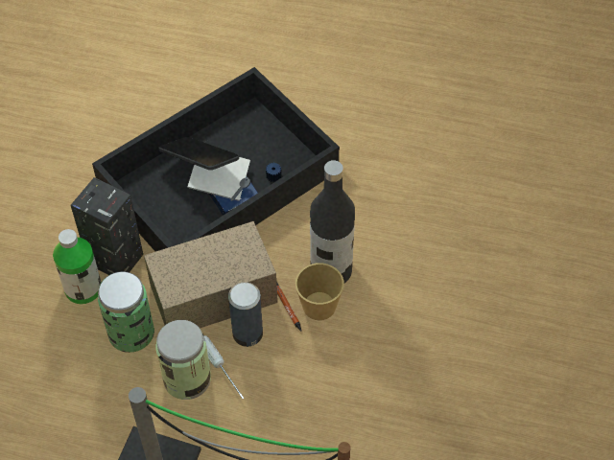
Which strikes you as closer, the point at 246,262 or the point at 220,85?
the point at 246,262

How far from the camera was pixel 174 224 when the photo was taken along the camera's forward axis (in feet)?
7.12

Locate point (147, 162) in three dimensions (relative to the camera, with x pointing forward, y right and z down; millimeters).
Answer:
(2255, -308, -131)

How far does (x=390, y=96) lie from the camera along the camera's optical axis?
92.63 inches

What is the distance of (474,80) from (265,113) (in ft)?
1.42

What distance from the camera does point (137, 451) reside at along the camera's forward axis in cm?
190.0

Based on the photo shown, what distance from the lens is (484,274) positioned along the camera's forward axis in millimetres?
2110

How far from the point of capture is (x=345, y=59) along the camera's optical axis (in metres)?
2.41

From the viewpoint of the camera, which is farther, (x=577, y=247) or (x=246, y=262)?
(x=577, y=247)

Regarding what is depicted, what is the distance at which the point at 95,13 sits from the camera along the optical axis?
8.163ft

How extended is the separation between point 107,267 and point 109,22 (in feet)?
2.10

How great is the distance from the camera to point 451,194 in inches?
87.12

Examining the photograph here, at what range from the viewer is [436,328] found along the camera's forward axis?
2.05 meters

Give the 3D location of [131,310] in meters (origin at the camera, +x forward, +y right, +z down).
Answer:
(1.915, -0.287, 0.131)

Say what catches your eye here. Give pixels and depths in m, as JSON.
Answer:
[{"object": "screwdriver", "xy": [217, 359], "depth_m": 1.990}]

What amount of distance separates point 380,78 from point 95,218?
2.356 ft

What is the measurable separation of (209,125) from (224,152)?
0.16m

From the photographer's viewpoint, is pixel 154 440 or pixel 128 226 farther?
pixel 128 226
